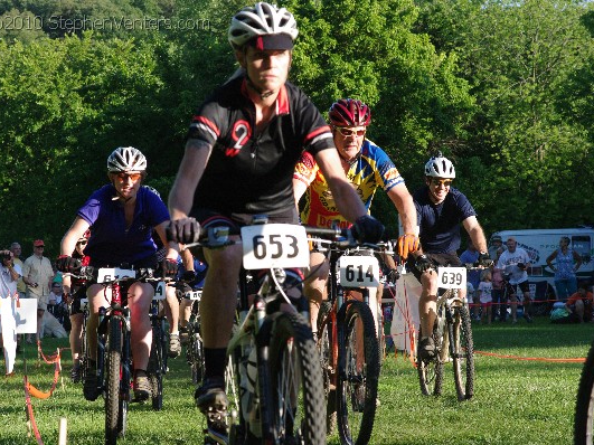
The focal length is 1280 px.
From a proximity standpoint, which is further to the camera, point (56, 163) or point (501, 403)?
point (56, 163)

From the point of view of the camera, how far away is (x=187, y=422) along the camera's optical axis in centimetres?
977

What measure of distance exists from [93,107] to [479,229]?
51.7m

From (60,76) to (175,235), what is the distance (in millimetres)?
68313

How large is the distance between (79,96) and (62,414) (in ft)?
179

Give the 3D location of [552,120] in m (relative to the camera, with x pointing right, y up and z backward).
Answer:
(11.27, 4.52, -56.66)

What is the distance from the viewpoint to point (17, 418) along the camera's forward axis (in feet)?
35.4

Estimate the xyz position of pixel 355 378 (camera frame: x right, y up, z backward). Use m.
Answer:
(0.35, -0.95, -7.83)

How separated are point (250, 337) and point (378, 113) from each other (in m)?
44.6

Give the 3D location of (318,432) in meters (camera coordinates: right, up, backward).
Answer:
(0.08, -0.81, -4.98)

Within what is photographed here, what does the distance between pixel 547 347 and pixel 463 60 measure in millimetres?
41012

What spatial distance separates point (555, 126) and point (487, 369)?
43.9 m

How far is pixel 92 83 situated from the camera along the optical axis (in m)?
61.2

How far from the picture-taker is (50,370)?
719 inches

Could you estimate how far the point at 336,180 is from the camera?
6026 millimetres

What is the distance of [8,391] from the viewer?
1441cm

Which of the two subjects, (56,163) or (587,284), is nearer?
(587,284)

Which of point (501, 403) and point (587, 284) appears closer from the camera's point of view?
point (501, 403)

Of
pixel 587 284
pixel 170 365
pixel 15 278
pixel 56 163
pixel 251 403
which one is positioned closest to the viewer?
pixel 251 403

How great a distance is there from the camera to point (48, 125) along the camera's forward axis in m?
64.9

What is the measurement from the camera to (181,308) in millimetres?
15434

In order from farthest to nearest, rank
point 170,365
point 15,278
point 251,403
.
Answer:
point 15,278 > point 170,365 > point 251,403

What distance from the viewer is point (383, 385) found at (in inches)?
491
